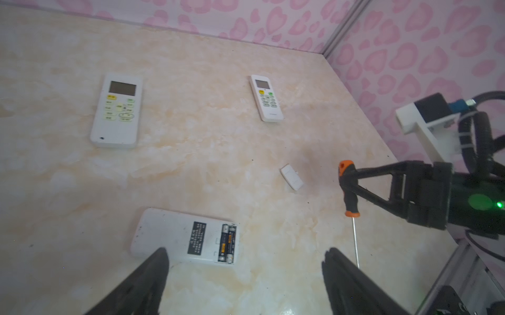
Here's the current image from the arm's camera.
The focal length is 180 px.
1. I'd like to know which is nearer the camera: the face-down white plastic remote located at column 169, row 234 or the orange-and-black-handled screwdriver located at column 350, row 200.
the face-down white plastic remote
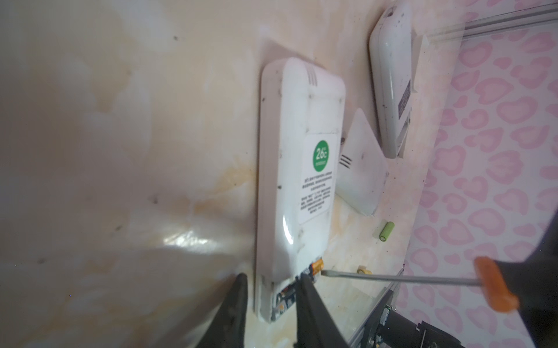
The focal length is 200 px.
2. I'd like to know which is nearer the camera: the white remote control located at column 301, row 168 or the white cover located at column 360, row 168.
the white remote control
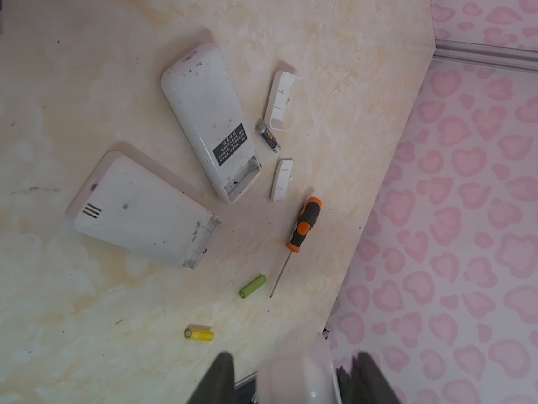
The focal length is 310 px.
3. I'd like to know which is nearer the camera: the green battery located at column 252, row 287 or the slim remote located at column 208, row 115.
the slim remote
